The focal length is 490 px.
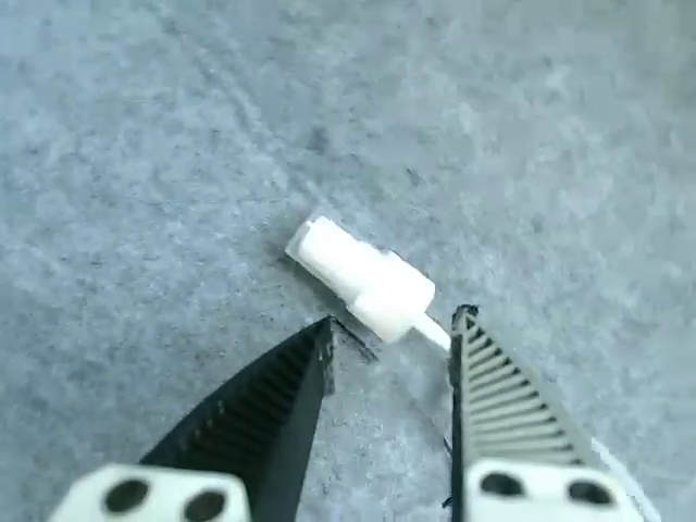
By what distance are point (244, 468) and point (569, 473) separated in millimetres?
52

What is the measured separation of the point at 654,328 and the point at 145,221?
0.550 feet

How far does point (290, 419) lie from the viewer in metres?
0.097

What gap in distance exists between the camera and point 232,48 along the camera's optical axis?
14.6 centimetres

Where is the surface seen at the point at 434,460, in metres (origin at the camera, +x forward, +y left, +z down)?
(0.168, -0.030, 0.068)

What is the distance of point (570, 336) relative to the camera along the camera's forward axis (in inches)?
6.37

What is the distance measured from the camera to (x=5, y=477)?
0.165m

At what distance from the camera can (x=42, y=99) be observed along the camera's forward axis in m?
0.147

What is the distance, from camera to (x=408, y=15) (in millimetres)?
146

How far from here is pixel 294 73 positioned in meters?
0.147

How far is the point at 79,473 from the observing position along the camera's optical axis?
0.165m

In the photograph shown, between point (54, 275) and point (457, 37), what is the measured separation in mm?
144

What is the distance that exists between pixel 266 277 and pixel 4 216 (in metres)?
0.083

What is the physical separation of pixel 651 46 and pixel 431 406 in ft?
0.431

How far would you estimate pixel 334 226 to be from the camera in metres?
0.148

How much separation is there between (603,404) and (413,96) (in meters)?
0.119

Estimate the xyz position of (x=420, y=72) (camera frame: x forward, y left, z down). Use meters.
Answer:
(0.148, -0.022, -0.057)

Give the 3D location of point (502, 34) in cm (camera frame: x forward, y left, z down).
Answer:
(14.7, -4.6, -6.7)
